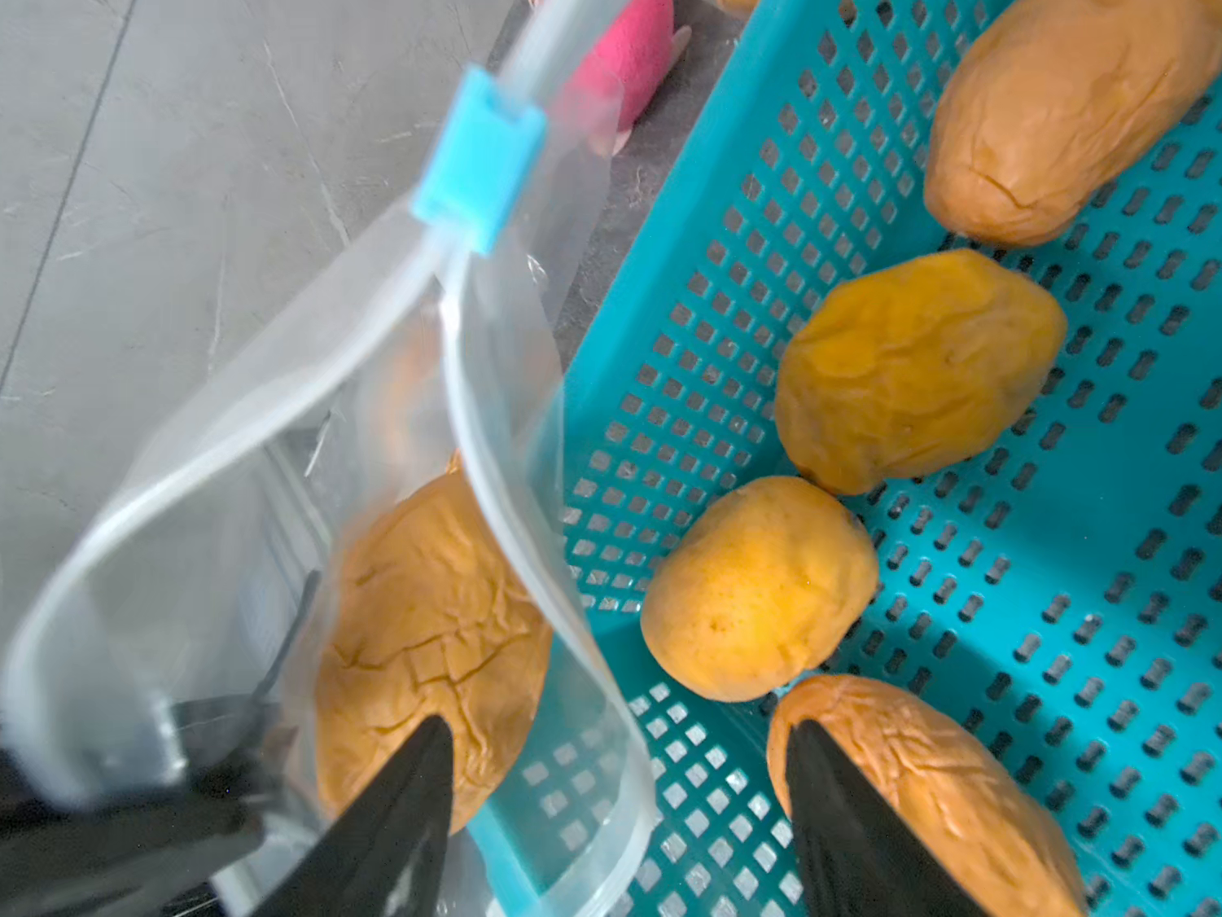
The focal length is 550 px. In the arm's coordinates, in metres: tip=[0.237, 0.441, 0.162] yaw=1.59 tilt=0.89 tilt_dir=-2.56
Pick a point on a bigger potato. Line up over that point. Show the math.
Bigger potato: at (396, 664)
Going straight down, the gripper lands at: (812, 666)
Offset right in the image ≈ -0.039 m
Offset up in the image ≈ 0.011 m
Image right, in the arm's axes = (cos(yaw), sin(yaw)) = (cos(1.59), sin(1.59)) = (-0.019, 1.000)
Image up, in the arm's axes = (-sin(yaw), cos(yaw)) = (-1.000, -0.019)
Move = offset right × image right + offset up × image up = -0.039 × (-0.019, 1.000) + 0.011 × (-1.000, -0.019) = (-0.010, -0.039) m
New position = tip + move = (0.237, 0.441) + (-0.010, -0.039) = (0.227, 0.402) m
Distance to move = √((-0.010)² + (-0.039)²) = 0.040 m
Already lined up (within 0.02 m)? 0.040 ≥ 0.02, so no
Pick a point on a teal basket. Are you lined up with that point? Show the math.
Teal basket: at (1156, 599)
Going straight down, the gripper lands at: (812, 666)
Offset right in the image ≈ 0.095 m
Offset up in the image ≈ 0.021 m
Image right, in the arm's axes = (cos(yaw), sin(yaw)) = (cos(1.59), sin(1.59)) = (-0.019, 1.000)
Image up, in the arm's axes = (-sin(yaw), cos(yaw)) = (-1.000, -0.019)
Move = offset right × image right + offset up × image up = 0.095 × (-0.019, 1.000) + 0.021 × (-1.000, -0.019) = (-0.023, 0.095) m
New position = tip + move = (0.237, 0.441) + (-0.023, 0.095) = (0.214, 0.536) m
Distance to move = √((-0.023)² + 0.095²) = 0.098 m
Lined up (within 0.02 m)? 0.098 ≥ 0.02, so no
